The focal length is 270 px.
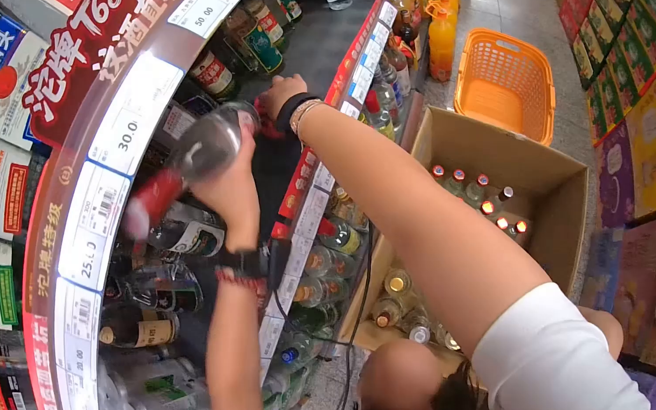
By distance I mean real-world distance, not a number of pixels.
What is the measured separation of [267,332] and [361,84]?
46.8 cm

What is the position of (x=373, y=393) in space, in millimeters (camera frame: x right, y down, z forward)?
(66, 271, 315)

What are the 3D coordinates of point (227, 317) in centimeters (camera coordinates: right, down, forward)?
(-11.8, 13.2, 28.3)

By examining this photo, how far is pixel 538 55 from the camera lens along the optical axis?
595mm

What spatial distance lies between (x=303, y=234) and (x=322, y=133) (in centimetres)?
18.9

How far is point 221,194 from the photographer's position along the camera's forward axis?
29.8 centimetres

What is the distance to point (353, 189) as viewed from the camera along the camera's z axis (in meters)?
0.25

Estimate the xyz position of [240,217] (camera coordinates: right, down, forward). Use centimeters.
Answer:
(-10.2, 1.4, 30.1)

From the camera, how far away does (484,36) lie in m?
0.66

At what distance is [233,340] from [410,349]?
0.22 metres

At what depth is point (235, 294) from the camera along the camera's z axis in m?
0.29

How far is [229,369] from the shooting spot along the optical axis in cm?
26.0

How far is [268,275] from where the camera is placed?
0.34m

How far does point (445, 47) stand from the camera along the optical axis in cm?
78.0

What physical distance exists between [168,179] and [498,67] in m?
1.06

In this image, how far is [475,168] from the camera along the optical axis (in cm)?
68.3
